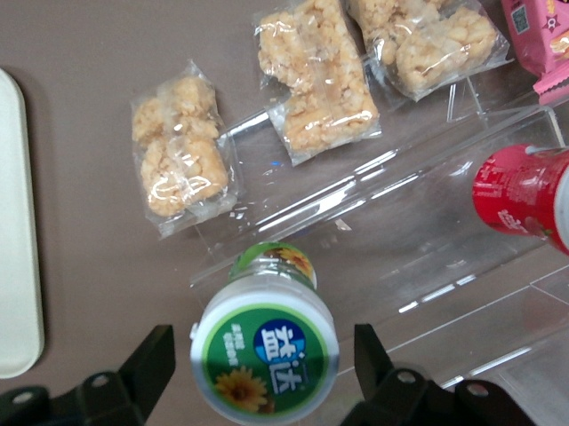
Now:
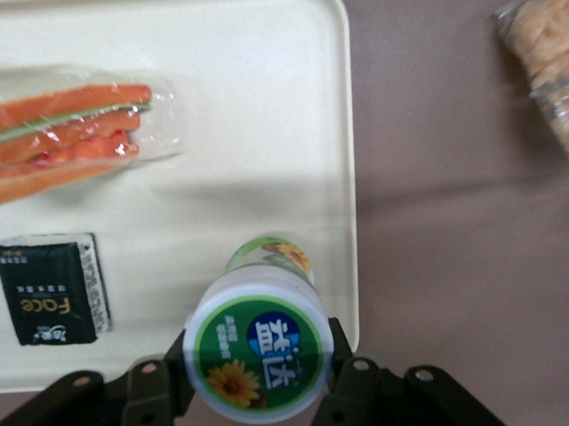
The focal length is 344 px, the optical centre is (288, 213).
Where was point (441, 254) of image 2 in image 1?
[113, 280]
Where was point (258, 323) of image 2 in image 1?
moved
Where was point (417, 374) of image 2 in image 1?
on the gripper
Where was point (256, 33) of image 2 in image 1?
out of view
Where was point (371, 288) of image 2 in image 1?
[58, 305]
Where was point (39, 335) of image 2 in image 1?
out of view
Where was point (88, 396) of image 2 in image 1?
on the gripper
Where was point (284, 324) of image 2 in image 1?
moved
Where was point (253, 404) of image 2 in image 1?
moved
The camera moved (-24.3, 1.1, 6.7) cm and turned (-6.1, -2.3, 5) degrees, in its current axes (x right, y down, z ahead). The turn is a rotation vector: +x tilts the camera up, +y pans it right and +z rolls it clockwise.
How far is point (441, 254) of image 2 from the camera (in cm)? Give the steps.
Same point in image 1: (113, 280)
Lens distortion: small
Corrected for the turn = (113, 280) rotated by (6.1, 2.3, -5) degrees = (137, 256)
Disparity in x = 137 - 441 = -304 px
Pixels from centre = 137 - 288 = -151 px
Depth = (focal length * move right - pixels from centre * move ahead) / disparity = (344 * (-24.3) - (-151) * 6.7) / (-304) = (-8359.2 - (-1011.7)) / (-304) = -7347.5 / (-304) = 24.2 cm
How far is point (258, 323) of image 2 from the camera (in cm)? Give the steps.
Same point in image 1: it moved, so can't triangulate
Depth by eye: about 11.8 cm
